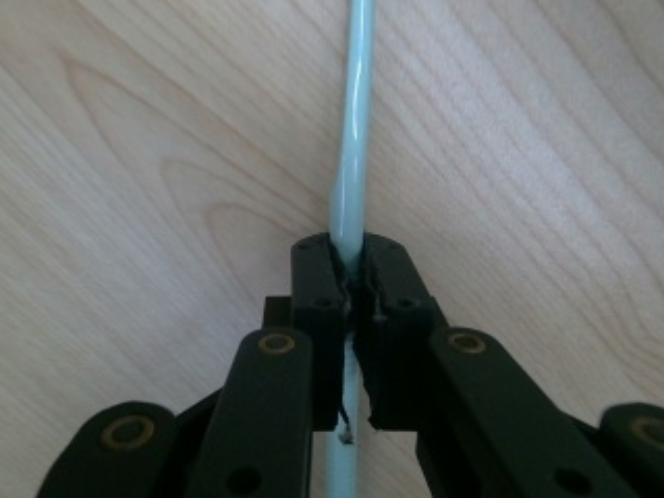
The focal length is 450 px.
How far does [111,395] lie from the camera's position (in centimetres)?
11.8

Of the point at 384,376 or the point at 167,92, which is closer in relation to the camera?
the point at 384,376

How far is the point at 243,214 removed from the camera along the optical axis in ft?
0.352

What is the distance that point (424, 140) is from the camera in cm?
10.3

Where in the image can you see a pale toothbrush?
[355, 125]

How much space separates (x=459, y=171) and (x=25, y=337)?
4.64 inches

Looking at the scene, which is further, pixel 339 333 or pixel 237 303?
pixel 237 303

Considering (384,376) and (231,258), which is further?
(231,258)

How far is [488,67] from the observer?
0.326 ft

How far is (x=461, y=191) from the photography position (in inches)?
4.16

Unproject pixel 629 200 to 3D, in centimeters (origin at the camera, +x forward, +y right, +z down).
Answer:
(10.6, 6.8, -1.1)

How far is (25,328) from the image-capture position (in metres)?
0.114

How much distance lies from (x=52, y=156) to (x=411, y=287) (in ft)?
0.293

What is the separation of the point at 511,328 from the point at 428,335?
50mm

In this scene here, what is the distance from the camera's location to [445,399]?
0.215 feet

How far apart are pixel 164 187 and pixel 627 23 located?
10.7 centimetres

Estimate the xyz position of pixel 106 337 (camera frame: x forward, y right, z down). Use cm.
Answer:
(11.5, -5.9, 2.3)

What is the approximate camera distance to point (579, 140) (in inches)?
4.05
